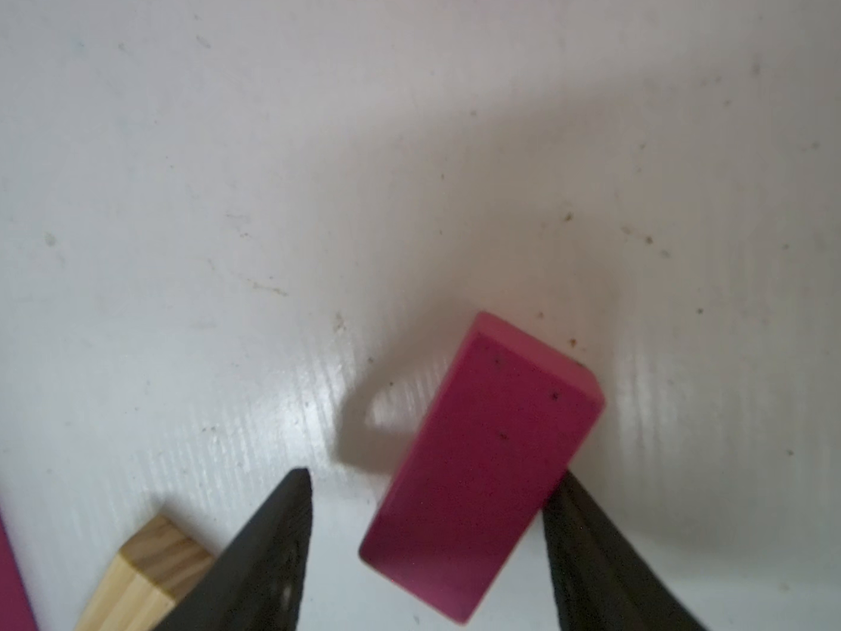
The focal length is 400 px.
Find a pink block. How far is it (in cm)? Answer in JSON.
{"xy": [519, 403], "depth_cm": 8.2}
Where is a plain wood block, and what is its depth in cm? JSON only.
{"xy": [157, 567], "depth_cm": 11.1}
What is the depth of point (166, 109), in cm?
10.2
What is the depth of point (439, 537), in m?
0.090
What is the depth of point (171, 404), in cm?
11.7
